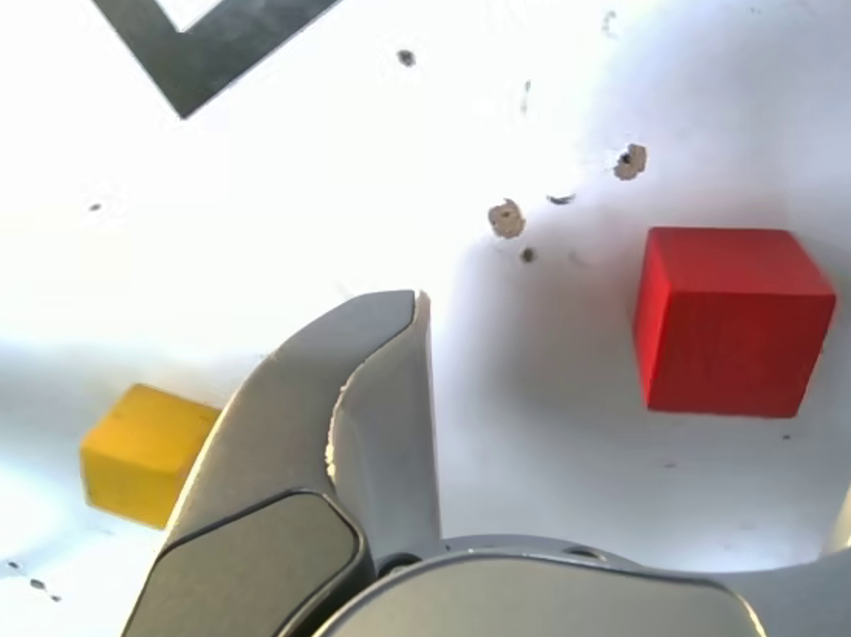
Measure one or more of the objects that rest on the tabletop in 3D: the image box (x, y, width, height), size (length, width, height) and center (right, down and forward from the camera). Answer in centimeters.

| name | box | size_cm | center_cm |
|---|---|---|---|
| red cube | [634, 227, 202, 190] | [4.0, 3.8, 4.3] | [8.2, -0.2, 17.2] |

